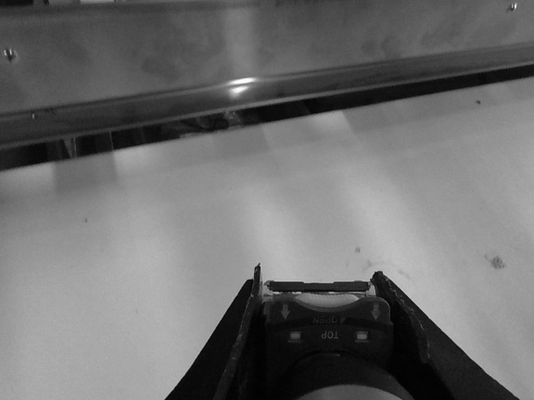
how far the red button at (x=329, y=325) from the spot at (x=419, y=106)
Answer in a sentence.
The red button at (x=329, y=325) and the spot at (x=419, y=106) sit about 467 mm from each other.
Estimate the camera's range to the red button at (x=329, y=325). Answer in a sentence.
In camera coordinates, the red button at (x=329, y=325) has a depth of 79 mm.
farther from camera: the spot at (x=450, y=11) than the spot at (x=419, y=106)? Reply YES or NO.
NO.
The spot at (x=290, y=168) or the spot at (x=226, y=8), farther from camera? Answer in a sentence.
Between the spot at (x=226, y=8) and the spot at (x=290, y=168), the one that lies farther from the camera is the spot at (x=290, y=168).
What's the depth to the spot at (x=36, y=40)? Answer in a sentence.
Looking through the camera, the spot at (x=36, y=40) is about 228 mm away.
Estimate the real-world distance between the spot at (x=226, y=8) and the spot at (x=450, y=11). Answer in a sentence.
The real-world distance between the spot at (x=226, y=8) and the spot at (x=450, y=11) is approximately 200 mm.
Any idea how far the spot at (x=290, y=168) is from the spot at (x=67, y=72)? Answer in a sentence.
A string stretched from the spot at (x=290, y=168) to the spot at (x=67, y=72) would measure 226 mm.
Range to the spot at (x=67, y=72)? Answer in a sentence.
From the viewpoint of this photo, the spot at (x=67, y=72) is 250 mm away.
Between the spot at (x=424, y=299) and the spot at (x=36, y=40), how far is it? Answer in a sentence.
Taking depth into account, the spot at (x=36, y=40) and the spot at (x=424, y=299) are 369 mm apart.
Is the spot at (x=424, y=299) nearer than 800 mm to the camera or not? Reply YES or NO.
YES.
